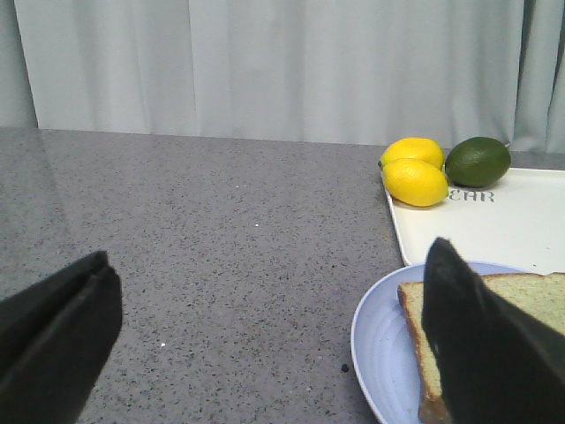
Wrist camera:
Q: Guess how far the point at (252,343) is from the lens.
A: 34.8 centimeters.
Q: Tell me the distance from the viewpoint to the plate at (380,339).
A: 34.2 centimeters.
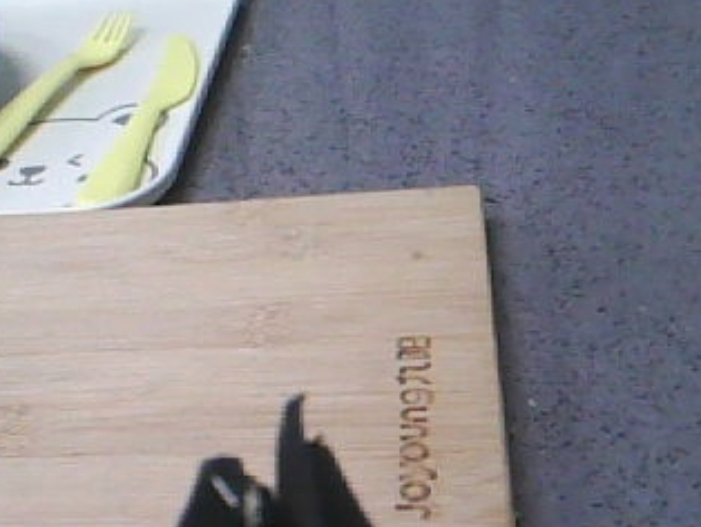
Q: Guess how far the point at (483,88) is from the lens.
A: 50.1 centimeters.
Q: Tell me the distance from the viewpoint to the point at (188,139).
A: 48.7 centimeters.
